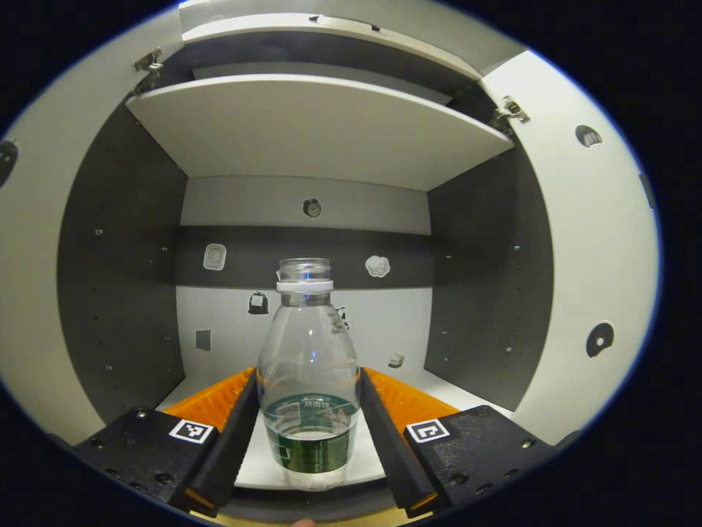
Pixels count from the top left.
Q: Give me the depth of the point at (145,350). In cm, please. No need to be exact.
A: Its depth is about 19 centimeters.
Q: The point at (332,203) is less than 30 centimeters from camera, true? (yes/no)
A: no
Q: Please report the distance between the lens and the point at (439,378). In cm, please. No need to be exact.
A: I'd say 40 centimeters.
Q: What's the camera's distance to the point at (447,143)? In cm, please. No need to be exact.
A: The camera is 27 centimeters from the point at (447,143).
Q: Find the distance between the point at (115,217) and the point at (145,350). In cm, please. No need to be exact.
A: I get 20 centimeters.
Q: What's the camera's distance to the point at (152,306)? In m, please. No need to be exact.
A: Around 0.23 meters.
